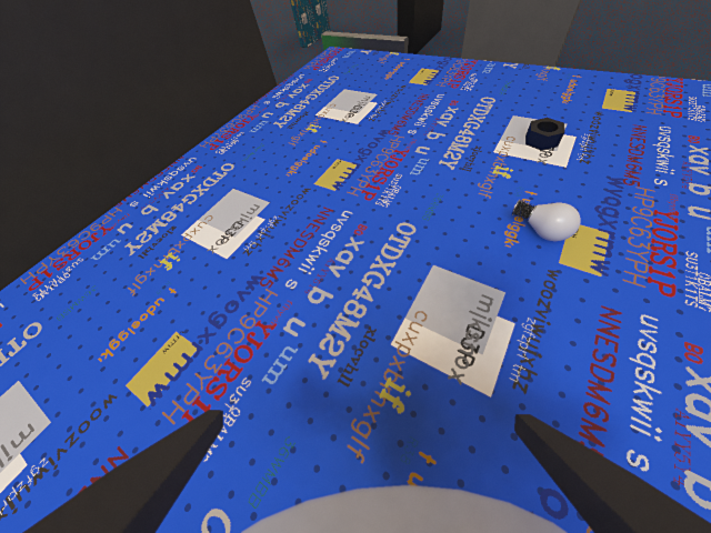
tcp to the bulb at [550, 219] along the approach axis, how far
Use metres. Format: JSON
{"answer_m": 0.081}
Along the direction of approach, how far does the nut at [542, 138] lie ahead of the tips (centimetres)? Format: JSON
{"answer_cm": 14.9}
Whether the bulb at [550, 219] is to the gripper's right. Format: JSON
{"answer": true}
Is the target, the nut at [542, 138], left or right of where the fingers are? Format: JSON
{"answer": "right"}
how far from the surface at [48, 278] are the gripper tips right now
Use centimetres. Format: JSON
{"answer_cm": 29.3}
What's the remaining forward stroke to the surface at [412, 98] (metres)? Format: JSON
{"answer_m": 0.243}
